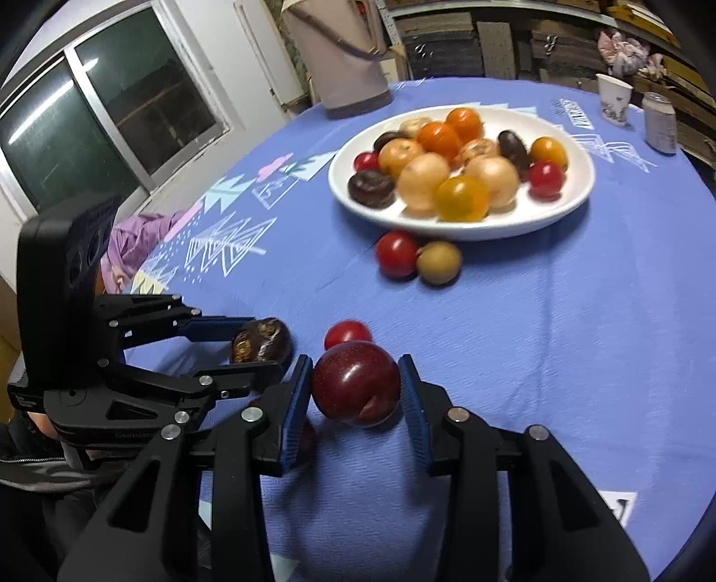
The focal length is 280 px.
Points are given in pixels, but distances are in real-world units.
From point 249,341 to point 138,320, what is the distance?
80 millimetres

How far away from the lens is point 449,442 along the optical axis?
6.6cm

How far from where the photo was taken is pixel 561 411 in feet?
0.327

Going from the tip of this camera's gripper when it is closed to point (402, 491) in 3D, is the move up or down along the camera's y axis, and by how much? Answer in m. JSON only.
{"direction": "down", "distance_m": 0.057}

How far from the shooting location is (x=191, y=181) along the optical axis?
1101 millimetres

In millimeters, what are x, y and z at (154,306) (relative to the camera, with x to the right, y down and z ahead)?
(-144, 8, 160)

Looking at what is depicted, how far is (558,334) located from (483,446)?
10.5cm

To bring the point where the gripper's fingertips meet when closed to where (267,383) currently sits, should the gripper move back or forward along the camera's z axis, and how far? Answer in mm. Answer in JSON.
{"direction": "forward", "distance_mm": 25}

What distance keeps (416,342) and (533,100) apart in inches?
20.46

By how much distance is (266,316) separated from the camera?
0.683 ft

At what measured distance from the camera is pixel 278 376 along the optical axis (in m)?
0.156

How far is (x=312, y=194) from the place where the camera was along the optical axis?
0.306 m

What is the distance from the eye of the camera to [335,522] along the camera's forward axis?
10.2 centimetres

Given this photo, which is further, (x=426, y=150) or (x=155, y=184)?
(x=155, y=184)

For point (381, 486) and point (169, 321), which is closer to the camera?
point (381, 486)

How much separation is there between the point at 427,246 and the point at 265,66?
5.558 ft

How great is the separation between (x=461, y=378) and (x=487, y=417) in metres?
0.026

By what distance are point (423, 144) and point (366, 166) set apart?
0.193ft

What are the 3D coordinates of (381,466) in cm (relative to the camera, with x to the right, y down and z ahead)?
(1.4, 8.5, 11.8)

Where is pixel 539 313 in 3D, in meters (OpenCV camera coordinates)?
(0.109, 0.011, 0.136)

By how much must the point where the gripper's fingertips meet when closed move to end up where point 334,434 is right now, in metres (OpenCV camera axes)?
(-0.011, 0.039, 0.006)

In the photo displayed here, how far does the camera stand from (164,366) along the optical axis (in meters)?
0.215

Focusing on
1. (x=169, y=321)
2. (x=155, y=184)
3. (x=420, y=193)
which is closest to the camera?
(x=169, y=321)

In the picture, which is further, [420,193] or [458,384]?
[420,193]

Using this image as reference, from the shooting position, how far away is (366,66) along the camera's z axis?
40.6 cm

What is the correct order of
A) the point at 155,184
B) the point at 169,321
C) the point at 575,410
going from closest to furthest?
the point at 575,410
the point at 169,321
the point at 155,184

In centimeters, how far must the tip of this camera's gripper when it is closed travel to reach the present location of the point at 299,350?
6.1
